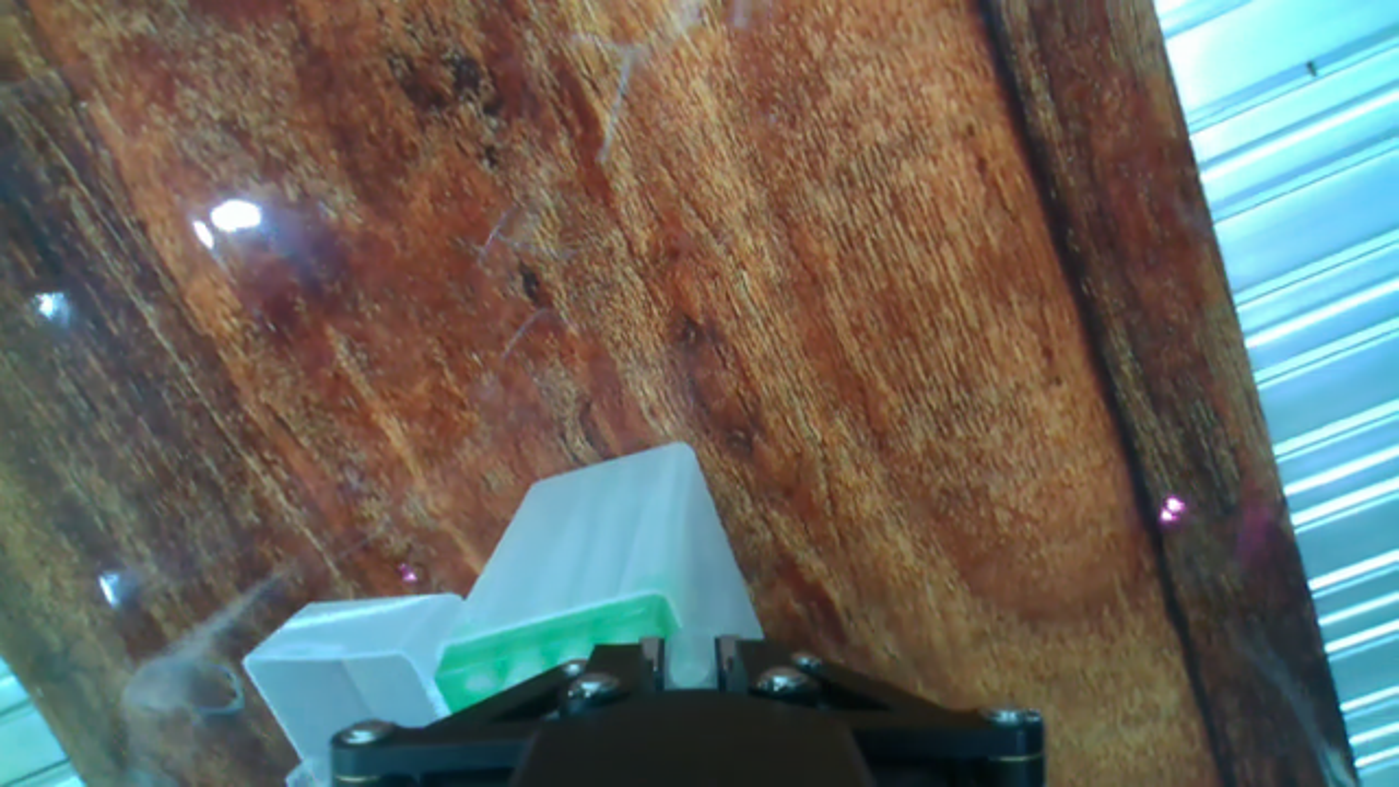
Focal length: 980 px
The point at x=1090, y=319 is 0.000 m above the tabletop.
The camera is 0.408 m above the tabletop.
